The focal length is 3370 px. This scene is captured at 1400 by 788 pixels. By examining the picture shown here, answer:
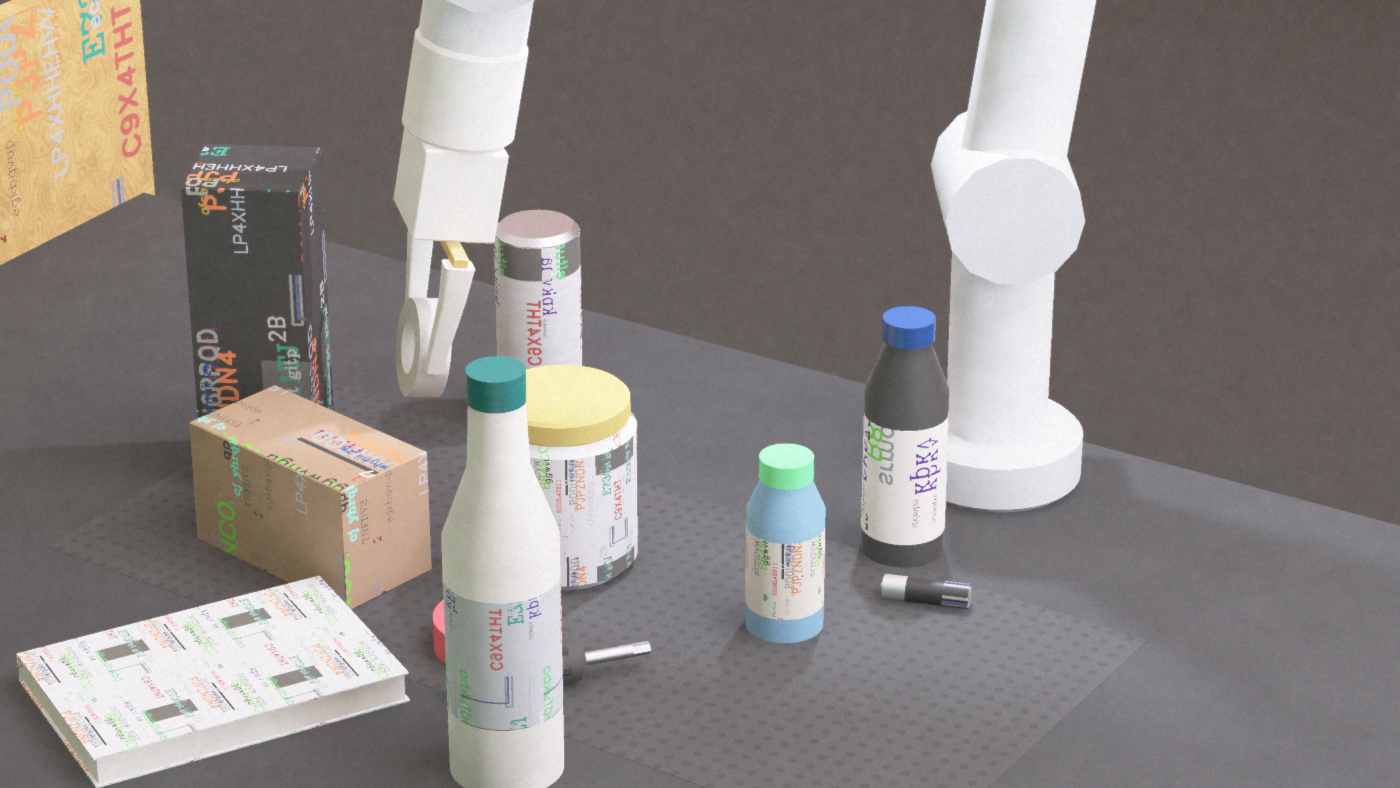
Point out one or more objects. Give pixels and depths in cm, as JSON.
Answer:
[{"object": "box", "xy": [257, 274], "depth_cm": 198.1}]

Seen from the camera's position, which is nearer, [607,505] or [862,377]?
[607,505]

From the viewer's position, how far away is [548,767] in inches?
68.81

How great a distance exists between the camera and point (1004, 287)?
1.976 m

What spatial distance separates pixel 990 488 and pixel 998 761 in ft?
0.899

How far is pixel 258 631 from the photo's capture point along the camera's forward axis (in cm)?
185.9

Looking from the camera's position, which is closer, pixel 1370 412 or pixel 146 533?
pixel 146 533

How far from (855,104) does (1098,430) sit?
3.267ft

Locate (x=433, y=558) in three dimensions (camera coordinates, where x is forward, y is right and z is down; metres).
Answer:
(1.970, -0.156, 0.096)

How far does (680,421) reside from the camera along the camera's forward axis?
213.0 centimetres

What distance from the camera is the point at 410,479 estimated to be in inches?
75.59

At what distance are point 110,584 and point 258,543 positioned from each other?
0.088 meters

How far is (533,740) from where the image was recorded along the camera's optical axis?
173.4cm

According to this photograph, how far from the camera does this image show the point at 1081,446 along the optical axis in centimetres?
204.4

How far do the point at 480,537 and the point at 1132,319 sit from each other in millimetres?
2335

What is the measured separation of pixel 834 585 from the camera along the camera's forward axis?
1942 millimetres

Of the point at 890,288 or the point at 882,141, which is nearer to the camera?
the point at 890,288

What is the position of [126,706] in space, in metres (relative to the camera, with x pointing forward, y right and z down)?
(1.788, -0.304, 0.166)
